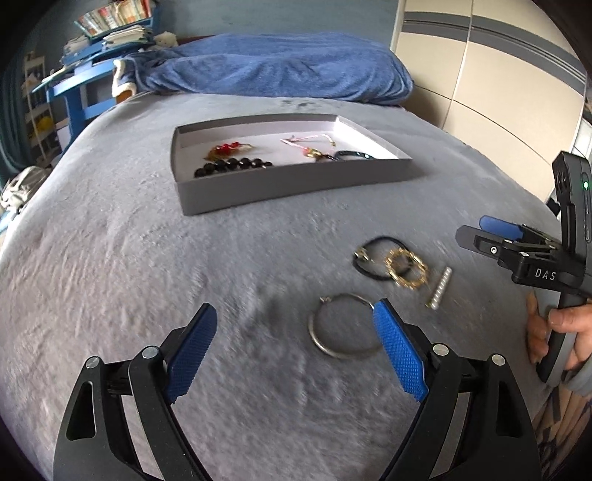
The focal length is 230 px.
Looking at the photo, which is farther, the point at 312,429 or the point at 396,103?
the point at 396,103

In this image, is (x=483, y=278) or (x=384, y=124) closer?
(x=483, y=278)

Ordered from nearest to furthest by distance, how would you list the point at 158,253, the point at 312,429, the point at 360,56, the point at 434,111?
the point at 312,429 → the point at 158,253 → the point at 360,56 → the point at 434,111

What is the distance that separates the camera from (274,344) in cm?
12.2

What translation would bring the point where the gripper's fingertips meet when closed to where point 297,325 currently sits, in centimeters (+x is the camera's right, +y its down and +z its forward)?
(0.1, 1.4, 0.2)

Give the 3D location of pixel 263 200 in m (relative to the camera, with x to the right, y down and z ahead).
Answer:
(-0.031, -0.043, 0.217)

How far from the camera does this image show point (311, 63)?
0.80 metres

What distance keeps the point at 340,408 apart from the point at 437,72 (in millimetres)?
1931

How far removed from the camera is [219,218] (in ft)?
0.63

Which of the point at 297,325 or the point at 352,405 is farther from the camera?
the point at 297,325

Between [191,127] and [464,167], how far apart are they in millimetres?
598

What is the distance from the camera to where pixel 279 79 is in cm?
76.3

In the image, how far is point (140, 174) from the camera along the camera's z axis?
9.27 inches

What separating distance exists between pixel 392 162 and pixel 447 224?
0.337 feet

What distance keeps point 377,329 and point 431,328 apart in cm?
6.3

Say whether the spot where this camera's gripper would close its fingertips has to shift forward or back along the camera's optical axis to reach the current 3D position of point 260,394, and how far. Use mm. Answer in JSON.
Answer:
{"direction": "back", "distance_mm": 31}

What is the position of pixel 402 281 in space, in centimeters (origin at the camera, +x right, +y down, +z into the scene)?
(8.0, 2.8, 15.7)

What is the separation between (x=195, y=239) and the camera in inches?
6.74

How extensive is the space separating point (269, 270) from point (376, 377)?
10.0cm

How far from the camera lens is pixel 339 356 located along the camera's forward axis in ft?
0.39

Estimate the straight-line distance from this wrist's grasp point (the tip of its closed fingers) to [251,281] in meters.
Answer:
0.04

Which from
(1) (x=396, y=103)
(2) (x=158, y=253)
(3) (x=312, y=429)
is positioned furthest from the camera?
(1) (x=396, y=103)

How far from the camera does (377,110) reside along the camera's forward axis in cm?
76.3

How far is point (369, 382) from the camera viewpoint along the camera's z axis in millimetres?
108

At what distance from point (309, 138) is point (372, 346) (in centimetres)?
33.3

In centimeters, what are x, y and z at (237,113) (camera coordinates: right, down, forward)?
(-13.7, -30.6, 45.6)

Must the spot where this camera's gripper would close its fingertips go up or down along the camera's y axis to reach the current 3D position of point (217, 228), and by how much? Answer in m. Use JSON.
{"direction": "up", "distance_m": 0.049}
